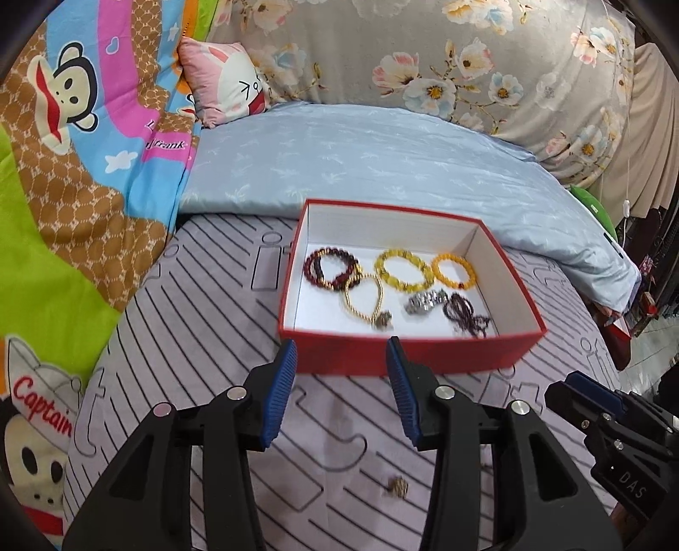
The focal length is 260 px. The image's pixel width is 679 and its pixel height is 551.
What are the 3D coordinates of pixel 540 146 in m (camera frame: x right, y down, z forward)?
(0.929, -0.599, 0.827)

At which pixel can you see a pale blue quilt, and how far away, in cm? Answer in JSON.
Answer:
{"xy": [382, 161], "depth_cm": 49.4}

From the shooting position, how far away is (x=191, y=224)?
1.129ft

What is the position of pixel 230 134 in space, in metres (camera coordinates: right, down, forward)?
(-0.288, -0.372, 0.575)

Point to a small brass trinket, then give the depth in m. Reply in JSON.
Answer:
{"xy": [397, 488], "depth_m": 0.141}

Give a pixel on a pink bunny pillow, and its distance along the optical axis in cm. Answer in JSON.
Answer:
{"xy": [225, 85], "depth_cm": 60.1}

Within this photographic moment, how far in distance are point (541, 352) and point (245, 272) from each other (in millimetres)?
364

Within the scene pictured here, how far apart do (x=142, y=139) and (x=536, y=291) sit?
710 mm

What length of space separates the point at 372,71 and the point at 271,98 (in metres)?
0.427

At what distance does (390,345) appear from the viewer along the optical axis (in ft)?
0.367

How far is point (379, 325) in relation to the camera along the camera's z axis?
9.73 inches

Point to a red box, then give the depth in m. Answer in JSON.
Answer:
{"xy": [453, 354], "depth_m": 0.183}

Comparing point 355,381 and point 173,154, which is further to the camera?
point 173,154

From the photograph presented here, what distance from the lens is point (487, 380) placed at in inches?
8.23

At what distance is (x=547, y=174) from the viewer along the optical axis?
2.599ft

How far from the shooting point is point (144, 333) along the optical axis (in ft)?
0.675

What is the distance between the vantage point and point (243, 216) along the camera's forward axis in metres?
0.364

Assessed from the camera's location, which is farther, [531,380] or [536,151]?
[536,151]

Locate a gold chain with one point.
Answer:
[364, 302]

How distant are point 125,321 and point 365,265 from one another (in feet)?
0.946

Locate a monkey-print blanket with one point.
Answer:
(85, 148)

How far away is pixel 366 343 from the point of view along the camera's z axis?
167 millimetres

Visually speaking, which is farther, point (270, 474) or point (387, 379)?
point (387, 379)
